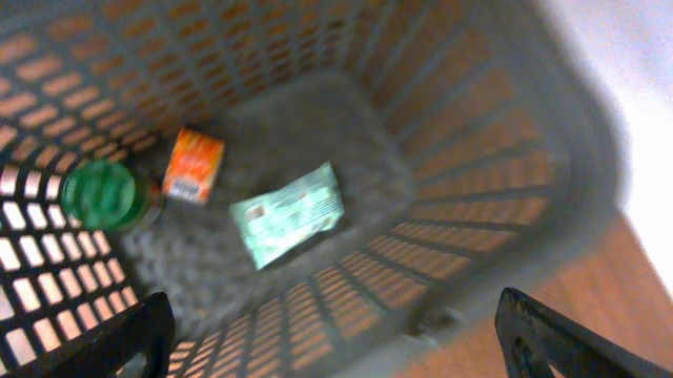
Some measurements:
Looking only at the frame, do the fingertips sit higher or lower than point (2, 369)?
The fingertips are higher in the frame.
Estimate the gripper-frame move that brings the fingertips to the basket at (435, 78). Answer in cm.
Measured from the fingertips in the tool frame, the basket at (435, 78) lies 8.9 cm to the right, 2.7 cm up and 25.2 cm forward.
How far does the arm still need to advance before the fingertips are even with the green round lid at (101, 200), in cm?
21.6 cm or so.
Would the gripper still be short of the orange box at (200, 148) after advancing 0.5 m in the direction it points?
no
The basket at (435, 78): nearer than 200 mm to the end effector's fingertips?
no
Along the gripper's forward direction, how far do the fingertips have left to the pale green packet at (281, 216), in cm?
About 27.1 cm, forward only.
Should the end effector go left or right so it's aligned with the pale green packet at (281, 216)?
For the pale green packet at (281, 216), it's left.
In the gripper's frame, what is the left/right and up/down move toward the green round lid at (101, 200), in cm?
The sideways and vertical offset from the gripper's axis to the green round lid at (101, 200) is 22.7 cm to the left and 8.0 cm down.
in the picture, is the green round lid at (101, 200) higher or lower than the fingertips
In the picture, the green round lid at (101, 200) appears higher than the fingertips.
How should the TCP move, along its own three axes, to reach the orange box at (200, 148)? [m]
The fingertips will meet the orange box at (200, 148) after a gripper-frame move of 0.160 m to the left, 0.059 m down and 0.306 m forward.
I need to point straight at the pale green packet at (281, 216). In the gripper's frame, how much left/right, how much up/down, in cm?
It's 6.5 cm to the left and 13.1 cm down in the gripper's frame.
